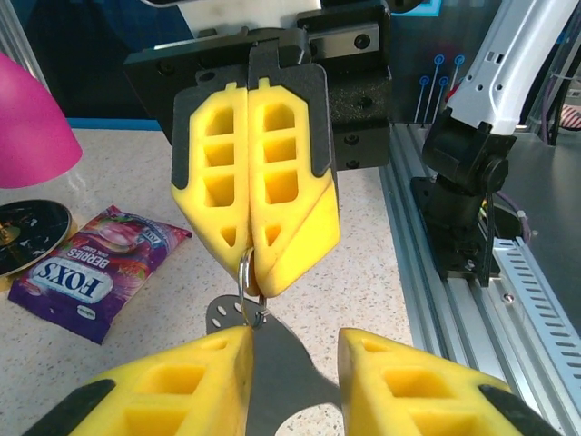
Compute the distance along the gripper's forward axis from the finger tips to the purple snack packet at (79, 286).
Approx. 22.3 cm.
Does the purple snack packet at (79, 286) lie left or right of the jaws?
Left.
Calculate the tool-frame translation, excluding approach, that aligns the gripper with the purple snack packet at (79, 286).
Left 22.7 cm and down 15.9 cm.
